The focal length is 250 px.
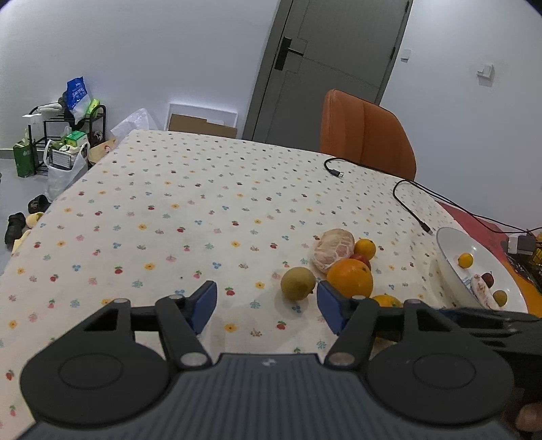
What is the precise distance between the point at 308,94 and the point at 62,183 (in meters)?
1.65

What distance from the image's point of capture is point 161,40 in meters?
1.14

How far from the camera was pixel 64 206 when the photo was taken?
196mm

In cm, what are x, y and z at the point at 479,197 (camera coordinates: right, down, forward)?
(91.1, -12.5, 80.4)

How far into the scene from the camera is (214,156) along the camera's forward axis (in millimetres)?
379

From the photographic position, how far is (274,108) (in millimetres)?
1520

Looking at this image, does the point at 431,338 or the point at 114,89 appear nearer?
the point at 431,338

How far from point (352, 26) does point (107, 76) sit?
1652 millimetres

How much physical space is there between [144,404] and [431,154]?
145.4 centimetres

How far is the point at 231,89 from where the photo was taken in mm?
1426

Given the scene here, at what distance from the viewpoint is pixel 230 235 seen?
0.778 feet

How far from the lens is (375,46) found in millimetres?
1292

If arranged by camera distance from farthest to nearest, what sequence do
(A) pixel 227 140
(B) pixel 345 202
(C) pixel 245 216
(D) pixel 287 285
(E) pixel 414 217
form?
(A) pixel 227 140
(E) pixel 414 217
(B) pixel 345 202
(C) pixel 245 216
(D) pixel 287 285

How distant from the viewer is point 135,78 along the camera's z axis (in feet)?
4.10

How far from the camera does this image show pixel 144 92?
131.9cm

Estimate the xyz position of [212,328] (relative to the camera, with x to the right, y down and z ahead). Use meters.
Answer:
(-0.037, 0.068, 0.155)

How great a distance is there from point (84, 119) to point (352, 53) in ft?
5.93

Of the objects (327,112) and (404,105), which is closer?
(327,112)

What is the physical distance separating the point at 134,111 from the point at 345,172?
60.14 inches

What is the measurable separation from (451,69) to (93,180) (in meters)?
1.56

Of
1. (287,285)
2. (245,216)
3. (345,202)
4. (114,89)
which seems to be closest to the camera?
(287,285)

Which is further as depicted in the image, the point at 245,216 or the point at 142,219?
the point at 245,216

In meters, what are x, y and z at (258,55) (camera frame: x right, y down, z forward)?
(-0.063, -1.068, 1.308)
